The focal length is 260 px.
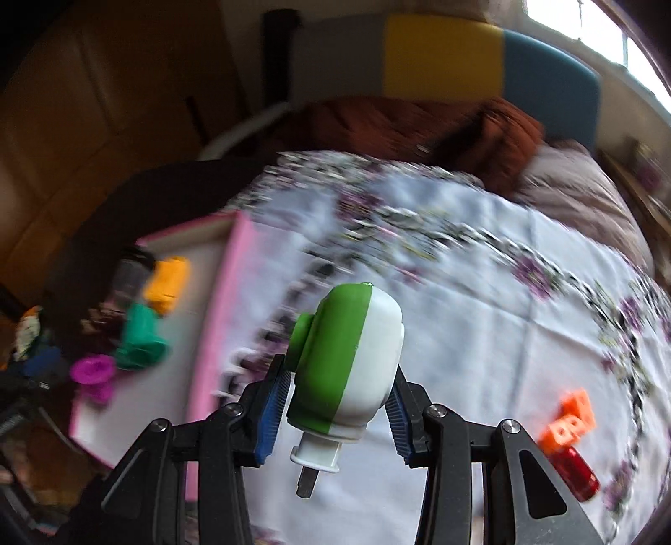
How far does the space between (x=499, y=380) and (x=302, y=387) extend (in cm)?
17.5

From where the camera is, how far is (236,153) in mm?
680

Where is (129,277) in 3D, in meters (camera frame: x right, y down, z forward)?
(-0.250, -0.020, 0.243)

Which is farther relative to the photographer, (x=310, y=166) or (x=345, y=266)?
(x=310, y=166)

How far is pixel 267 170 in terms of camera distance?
386 millimetres

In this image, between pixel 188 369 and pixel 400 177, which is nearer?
pixel 188 369

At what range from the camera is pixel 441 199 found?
0.30 m

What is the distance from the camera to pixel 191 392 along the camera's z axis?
18.8 centimetres

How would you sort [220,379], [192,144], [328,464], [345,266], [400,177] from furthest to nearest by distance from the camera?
[192,144], [400,177], [345,266], [220,379], [328,464]

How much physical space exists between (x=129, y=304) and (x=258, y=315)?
0.20 meters

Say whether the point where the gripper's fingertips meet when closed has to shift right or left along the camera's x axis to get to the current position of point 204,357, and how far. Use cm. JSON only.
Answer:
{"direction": "left", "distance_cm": 10.1}

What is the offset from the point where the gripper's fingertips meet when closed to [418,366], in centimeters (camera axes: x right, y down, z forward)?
(6.5, 2.1, 6.0)

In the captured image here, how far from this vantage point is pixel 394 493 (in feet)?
0.45

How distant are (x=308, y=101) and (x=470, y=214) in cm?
82.1

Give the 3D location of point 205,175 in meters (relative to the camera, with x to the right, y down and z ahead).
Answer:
(-0.264, -0.244, 0.442)

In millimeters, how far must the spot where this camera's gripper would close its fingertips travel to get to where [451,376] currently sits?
109

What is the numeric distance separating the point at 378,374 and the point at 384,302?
0.03m

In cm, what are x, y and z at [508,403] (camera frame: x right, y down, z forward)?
(14.1, 8.9, 16.1)

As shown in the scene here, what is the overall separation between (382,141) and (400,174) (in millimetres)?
234

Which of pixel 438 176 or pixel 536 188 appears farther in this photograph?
pixel 536 188

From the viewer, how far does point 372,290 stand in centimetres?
10.3

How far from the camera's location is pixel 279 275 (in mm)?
259

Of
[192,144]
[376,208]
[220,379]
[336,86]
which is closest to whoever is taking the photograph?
[220,379]

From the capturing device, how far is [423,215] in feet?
0.94

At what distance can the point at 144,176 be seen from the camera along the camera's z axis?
574mm

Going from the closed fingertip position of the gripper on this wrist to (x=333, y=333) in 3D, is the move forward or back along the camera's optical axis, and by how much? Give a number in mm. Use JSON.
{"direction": "back", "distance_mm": 35}

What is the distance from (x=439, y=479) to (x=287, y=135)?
0.86m
